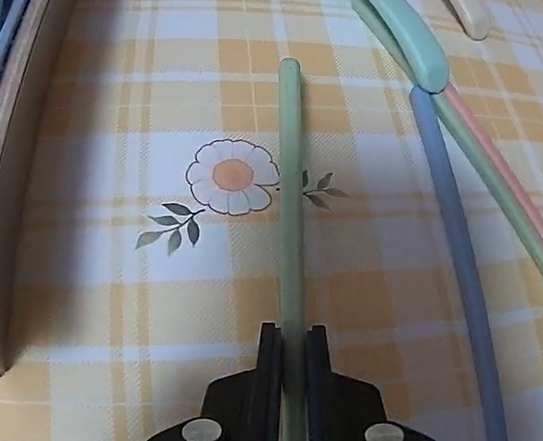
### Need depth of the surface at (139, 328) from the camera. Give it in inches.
Around 5.5 in

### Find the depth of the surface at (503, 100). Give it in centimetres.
Around 20.9 cm

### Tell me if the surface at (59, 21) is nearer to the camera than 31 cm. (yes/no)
Yes

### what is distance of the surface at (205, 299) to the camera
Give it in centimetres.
Around 14.7 cm

